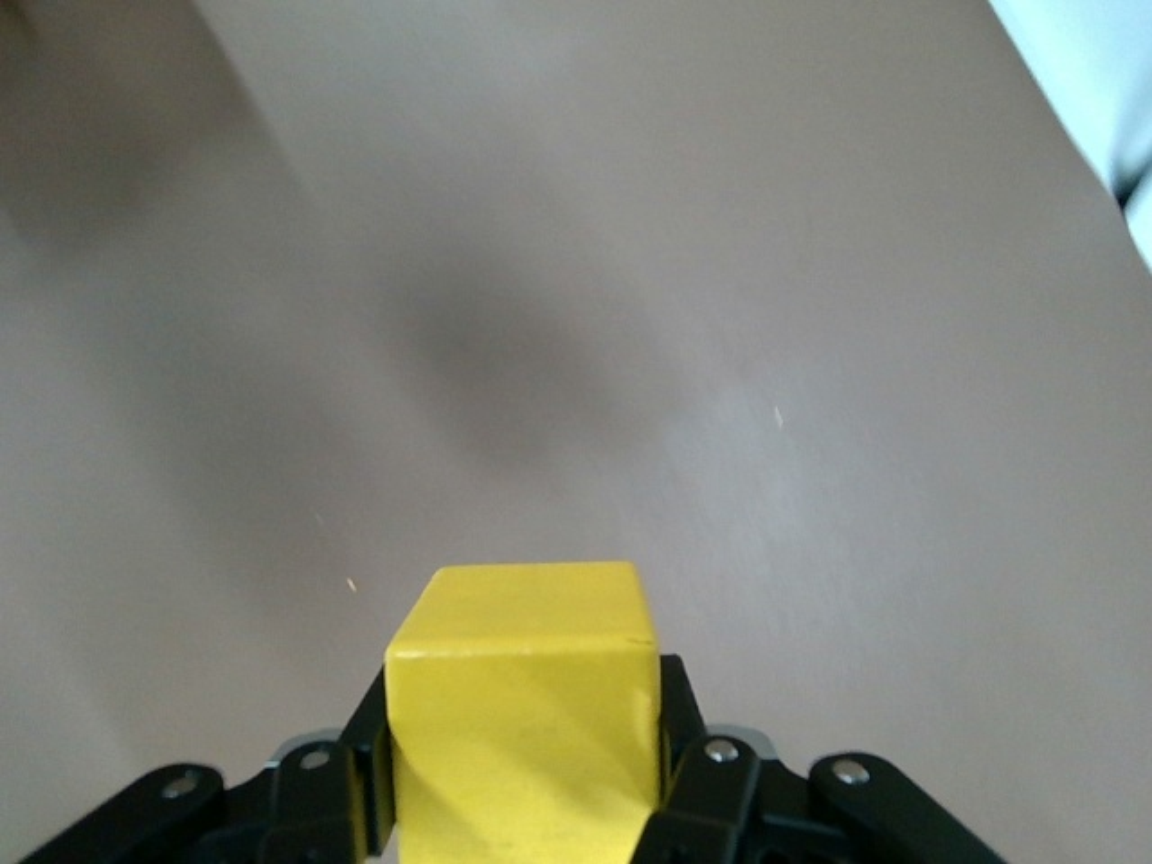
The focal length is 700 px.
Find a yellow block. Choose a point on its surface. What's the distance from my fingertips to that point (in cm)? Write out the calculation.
Where the fingertips would meet: pixel (534, 688), depth ≈ 16.4 cm
Yellow block: pixel (522, 666), depth ≈ 12.7 cm
Ahead = object depth - fingertip depth = 12.7 - 16.4 = -3.7 cm
Right of the fingertips ≈ 0.0 cm
Down from the fingertips ≈ -1.7 cm
Straight-line distance = sqrt(ahead^2 + right^2 + down^2) = sqrt((-3.7)^2 + 0.0^2 + (-1.7)^2) = 4.1 cm
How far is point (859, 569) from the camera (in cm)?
39.8
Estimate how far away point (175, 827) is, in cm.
9.8
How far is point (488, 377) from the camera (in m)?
0.408
